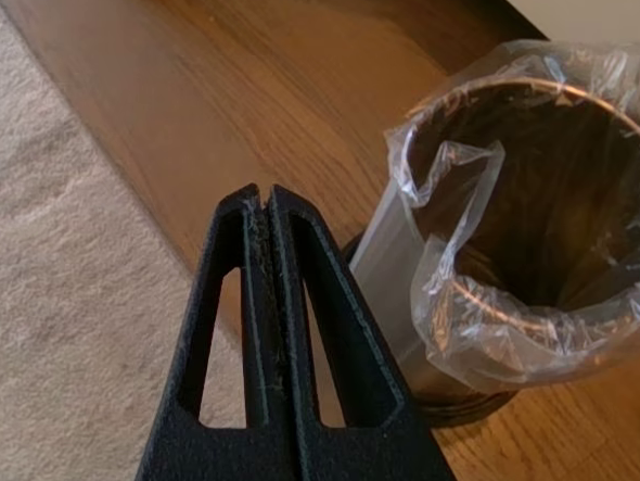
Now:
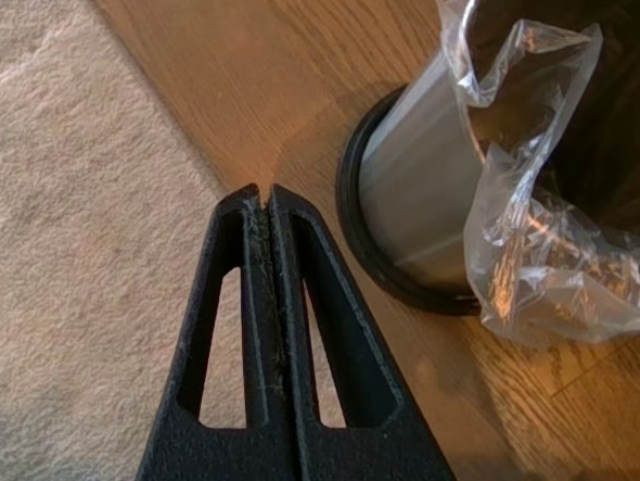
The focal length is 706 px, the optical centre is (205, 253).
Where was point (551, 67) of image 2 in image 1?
[473, 179]
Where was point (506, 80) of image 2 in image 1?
[438, 187]
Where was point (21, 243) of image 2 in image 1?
[37, 359]
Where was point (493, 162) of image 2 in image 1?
[431, 245]
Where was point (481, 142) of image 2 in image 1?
[422, 233]
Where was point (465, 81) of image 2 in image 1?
[407, 188]
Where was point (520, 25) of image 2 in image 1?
[444, 145]
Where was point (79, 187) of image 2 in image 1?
[92, 309]
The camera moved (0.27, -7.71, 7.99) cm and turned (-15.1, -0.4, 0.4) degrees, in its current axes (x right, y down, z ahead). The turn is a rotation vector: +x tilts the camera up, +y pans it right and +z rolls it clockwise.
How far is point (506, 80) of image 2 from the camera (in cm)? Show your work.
In image 1: (438, 187)
Lens distortion: small
With the camera's turn undone = (438, 187) rotated by (15.1, 0.4, -0.4) degrees = (457, -12)
Parallax in y = -12 − 80 = -92 px
Pixels from centre = -12 − 253 = -265 px
Depth = (focal length × move down − pixels from centre × move ahead) ÷ parallax = (706 × (-7.71) − (-265) × 7.99) ÷ (-92) = (-5443.26 − (-2117.35)) ÷ (-92) = -3325.91 ÷ (-92) = 36.2 cm
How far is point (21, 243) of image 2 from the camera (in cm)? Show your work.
In image 1: (37, 359)
Lens distortion: small
With the camera's turn undone = (37, 359) rotated by (15.1, 0.4, -0.4) degrees = (43, 173)
Parallax in y = 173 − 243 = -70 px
Pixels from centre = 173 − 253 = -80 px
Depth = (focal length × move down − pixels from centre × move ahead) ÷ parallax = (706 × (-7.71) − (-80) × 7.99) ÷ (-70) = (-5443.26 − (-639.2)) ÷ (-70) = -4804.06 ÷ (-70) = 68.6 cm
